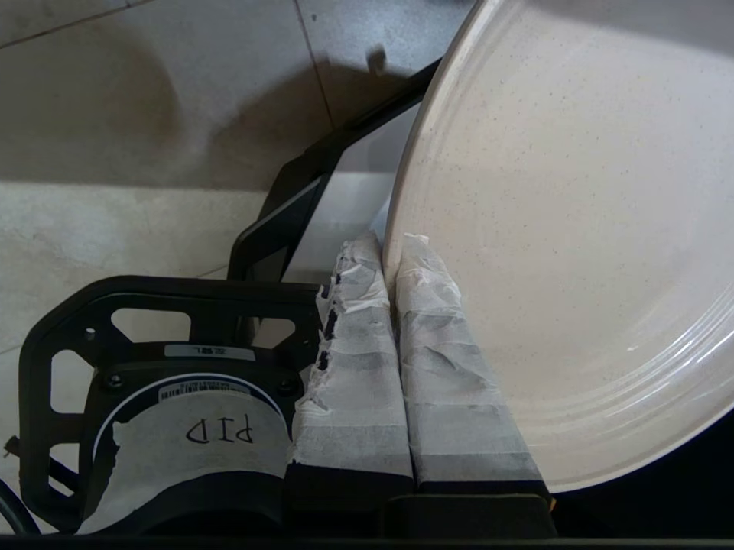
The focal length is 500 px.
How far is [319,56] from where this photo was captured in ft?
2.048

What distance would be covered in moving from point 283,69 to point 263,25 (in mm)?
54

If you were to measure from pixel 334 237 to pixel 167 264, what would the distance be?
0.312 metres

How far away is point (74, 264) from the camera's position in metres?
0.633

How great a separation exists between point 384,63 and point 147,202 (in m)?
0.356

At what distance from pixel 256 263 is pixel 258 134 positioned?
0.746 feet

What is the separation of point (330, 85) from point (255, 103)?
0.326 feet

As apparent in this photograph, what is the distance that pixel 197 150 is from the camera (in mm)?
624

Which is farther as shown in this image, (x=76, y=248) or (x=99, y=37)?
(x=76, y=248)

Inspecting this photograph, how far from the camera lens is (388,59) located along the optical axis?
2.141 ft

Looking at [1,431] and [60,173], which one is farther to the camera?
[1,431]

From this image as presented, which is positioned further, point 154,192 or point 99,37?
point 154,192

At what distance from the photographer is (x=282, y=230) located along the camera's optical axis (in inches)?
18.70

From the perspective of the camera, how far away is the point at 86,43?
1.773 feet

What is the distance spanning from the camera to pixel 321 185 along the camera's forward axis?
0.464 metres

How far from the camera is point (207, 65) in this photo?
0.588m

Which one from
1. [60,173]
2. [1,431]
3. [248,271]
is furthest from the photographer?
[1,431]

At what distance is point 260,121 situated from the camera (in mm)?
634

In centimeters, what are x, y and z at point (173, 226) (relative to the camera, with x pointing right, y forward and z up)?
(-25.9, 65.4, 6.5)

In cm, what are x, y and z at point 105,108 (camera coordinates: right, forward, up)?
(-30.8, 57.3, 19.7)

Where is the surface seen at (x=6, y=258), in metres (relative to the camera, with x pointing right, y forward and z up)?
(-0.454, 0.604, 0.021)

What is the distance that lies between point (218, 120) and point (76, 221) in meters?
0.220

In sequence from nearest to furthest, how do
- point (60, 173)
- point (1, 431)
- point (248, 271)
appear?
point (248, 271) → point (60, 173) → point (1, 431)
